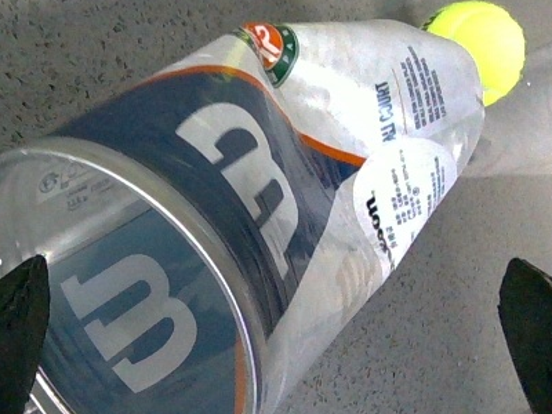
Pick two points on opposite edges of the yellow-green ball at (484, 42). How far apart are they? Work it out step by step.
Real size ≈ 6.3 cm
Endpoints: (453, 3), (517, 83)
Size in pixels = √((517 - 453)² + (83 - 3)²) = 102 px
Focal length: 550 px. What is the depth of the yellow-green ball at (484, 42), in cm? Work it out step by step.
Depth = focal length · real size / size in pixels = 550 · 6.3 / 102 = 34.0 cm
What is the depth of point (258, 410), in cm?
10.1
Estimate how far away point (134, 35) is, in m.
0.182
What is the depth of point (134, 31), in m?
0.182
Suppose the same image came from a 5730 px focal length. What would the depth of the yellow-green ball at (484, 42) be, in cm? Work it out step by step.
Depth = focal length · real size / size in pixels = 5730 · 6.3 / 102 = 353.9 cm
